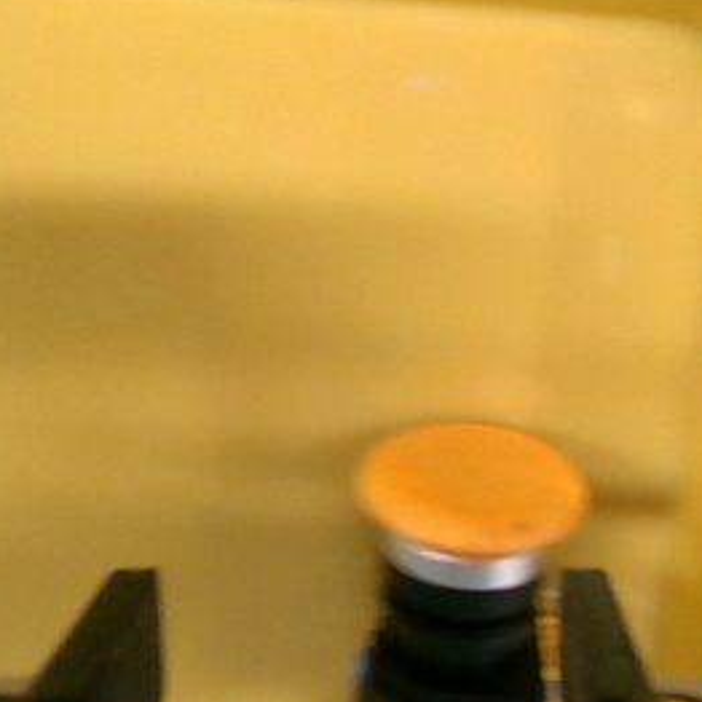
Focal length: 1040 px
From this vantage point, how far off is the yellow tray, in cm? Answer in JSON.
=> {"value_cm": 19.2}
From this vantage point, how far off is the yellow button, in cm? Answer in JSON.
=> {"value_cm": 17.7}
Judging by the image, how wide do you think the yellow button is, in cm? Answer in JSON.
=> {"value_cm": 3.9}
